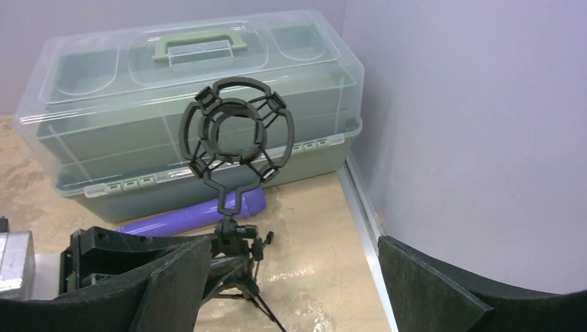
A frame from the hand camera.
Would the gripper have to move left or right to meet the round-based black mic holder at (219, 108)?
Looks like left.
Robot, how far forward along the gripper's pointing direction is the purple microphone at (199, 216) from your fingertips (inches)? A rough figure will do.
8 inches in the pointing direction.
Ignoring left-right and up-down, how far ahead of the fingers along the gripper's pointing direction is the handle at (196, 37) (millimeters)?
348 millimeters.
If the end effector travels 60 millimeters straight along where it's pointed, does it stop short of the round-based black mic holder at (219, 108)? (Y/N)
Y.
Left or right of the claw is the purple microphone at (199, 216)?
Left, that's it.
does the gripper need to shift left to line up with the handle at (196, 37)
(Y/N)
Y.
